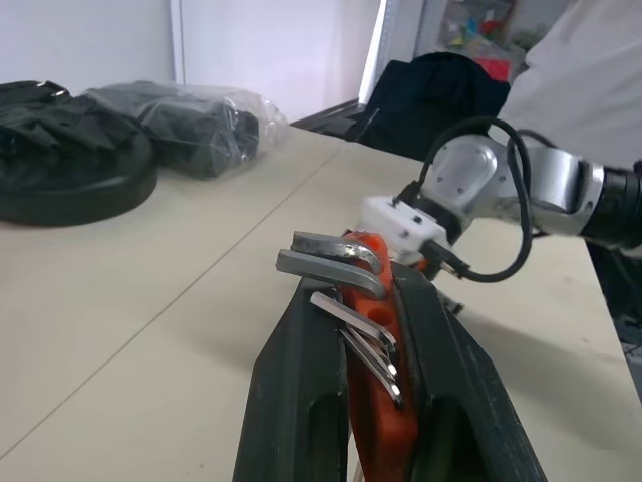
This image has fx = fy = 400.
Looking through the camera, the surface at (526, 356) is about 34.7cm away.
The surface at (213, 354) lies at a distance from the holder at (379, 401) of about 25.8cm.
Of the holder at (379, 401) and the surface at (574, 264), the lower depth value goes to the holder at (379, 401).
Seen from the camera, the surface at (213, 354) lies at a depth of 29.8cm.
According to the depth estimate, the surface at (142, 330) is 30.6cm from the camera.
